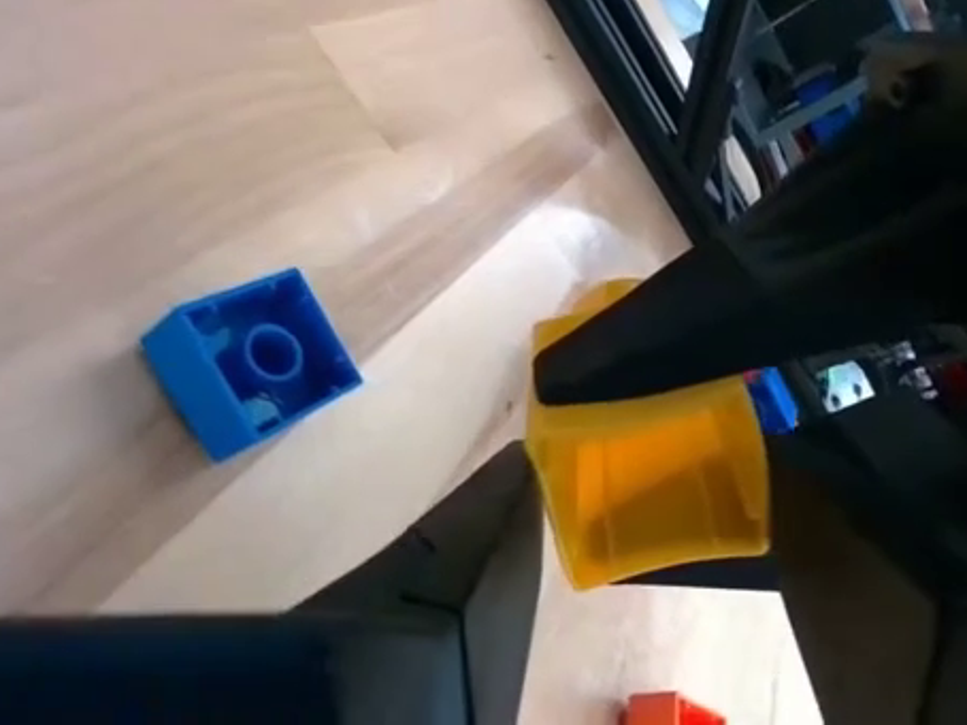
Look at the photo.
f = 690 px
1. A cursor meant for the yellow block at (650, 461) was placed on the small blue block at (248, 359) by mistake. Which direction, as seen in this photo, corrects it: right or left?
right
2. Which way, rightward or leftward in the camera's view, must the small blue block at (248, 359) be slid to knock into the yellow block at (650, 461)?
rightward
